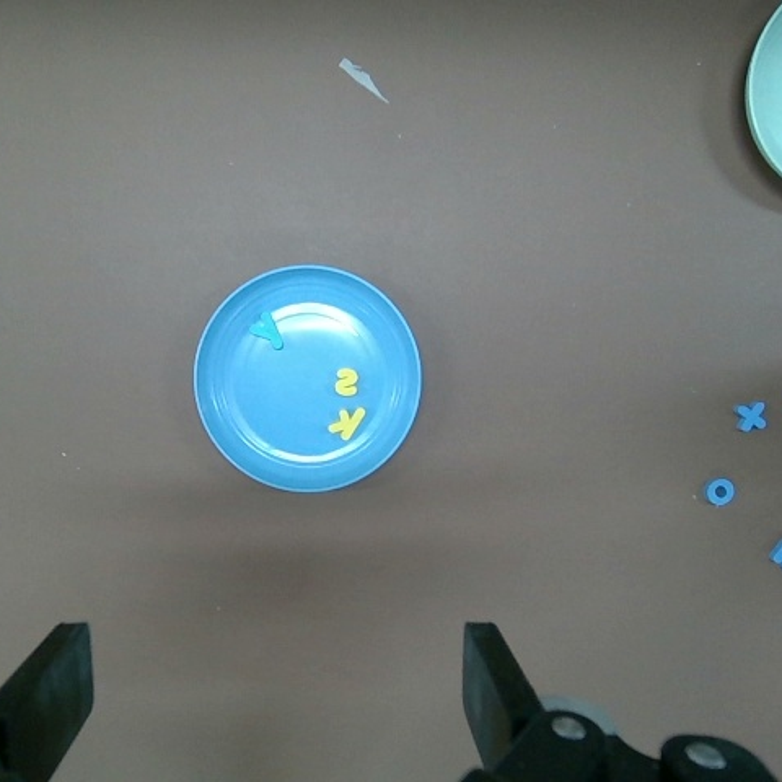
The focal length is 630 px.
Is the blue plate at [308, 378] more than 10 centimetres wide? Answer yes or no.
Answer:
Yes
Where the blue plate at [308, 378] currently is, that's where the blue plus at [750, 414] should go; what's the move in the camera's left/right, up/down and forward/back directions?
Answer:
40.3 centimetres to the left, 3.2 centimetres up, 0.5 centimetres back
